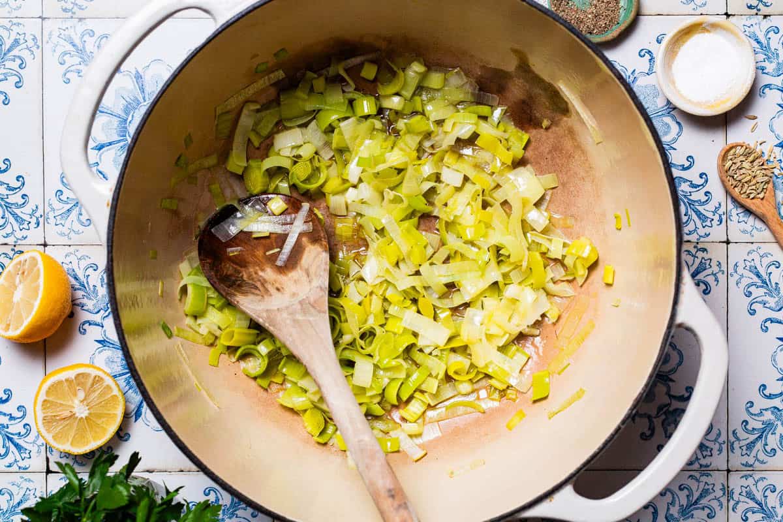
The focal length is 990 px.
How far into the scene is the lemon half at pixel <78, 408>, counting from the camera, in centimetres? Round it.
~64 cm
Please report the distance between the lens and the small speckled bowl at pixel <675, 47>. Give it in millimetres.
~650 mm
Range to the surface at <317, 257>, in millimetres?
~628 mm
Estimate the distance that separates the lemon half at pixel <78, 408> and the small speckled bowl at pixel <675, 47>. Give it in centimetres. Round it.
~45 cm
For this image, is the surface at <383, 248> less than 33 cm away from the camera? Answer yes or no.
no
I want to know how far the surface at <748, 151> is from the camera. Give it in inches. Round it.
~26 in
